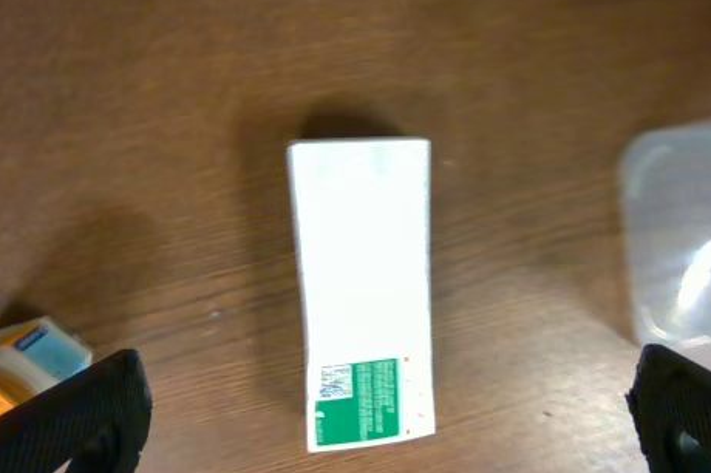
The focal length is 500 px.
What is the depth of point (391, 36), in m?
0.211
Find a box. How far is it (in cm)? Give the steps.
Position in the image: (357, 178)
Edges: (358, 139), (369, 445)
Span in the image = sqrt((369 - 358)**2 + (445 - 139)**2) = 306 px
Physical span ~ 12.0 cm
Depth = focal length * physical span / span in the image = 500 * 12.0 / 306 = 19.6 cm
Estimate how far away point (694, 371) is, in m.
0.080
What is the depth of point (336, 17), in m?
0.205
